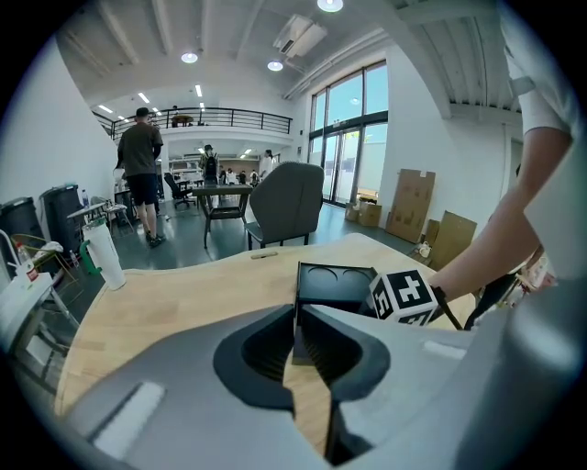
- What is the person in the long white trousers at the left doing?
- They're wearing dark shorts, and appear to be walking or standing.
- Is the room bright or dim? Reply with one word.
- Bright
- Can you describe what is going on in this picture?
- A gripper reaches over a light wooden table with a dark box on it, while a person's arm comes in from the right next to a cube with black-and-white markers. Behind the table is a large, bright room with a grey chair, a few people, cardboard boxes and an upper level with a railing.
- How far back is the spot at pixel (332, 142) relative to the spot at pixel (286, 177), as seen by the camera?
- Roughly 330.6 centimetres farther from the camera.
